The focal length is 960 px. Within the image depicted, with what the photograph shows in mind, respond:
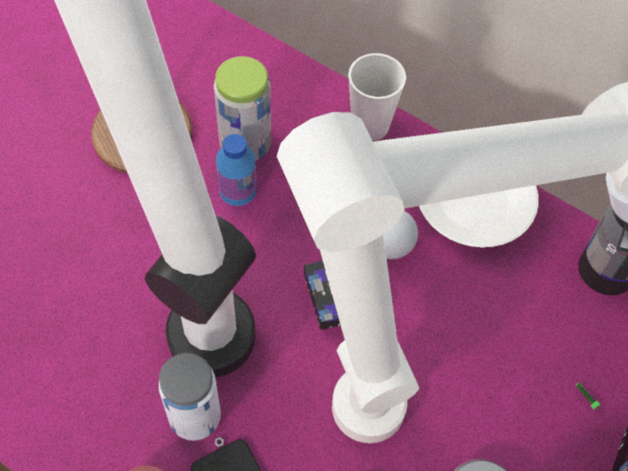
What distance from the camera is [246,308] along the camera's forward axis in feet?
3.894

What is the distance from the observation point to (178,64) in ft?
4.642

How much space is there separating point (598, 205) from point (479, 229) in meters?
0.506

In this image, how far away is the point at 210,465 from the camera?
3.665 ft

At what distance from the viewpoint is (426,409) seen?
3.828 feet

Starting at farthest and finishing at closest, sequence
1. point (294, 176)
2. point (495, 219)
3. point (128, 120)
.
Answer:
point (495, 219), point (128, 120), point (294, 176)

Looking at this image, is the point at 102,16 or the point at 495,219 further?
the point at 495,219

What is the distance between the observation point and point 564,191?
173.3cm

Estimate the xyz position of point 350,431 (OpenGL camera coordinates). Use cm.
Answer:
(4.2, -22.8, -112.4)

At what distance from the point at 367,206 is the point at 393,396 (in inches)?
17.23

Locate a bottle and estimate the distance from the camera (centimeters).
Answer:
(236, 170), 122.9 centimeters

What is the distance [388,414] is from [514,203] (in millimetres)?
362

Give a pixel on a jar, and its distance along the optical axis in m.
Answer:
(244, 102), 1.213 m

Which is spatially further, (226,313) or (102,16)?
(226,313)

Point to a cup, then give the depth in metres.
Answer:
(376, 83), 1.334 metres

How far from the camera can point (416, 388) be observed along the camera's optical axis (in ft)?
3.405

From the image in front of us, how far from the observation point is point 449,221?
4.238ft

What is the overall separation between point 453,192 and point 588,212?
1102 millimetres

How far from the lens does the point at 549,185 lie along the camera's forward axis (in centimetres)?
174.6

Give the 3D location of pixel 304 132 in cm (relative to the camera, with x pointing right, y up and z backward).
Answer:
(-0.6, 7.1, -65.9)
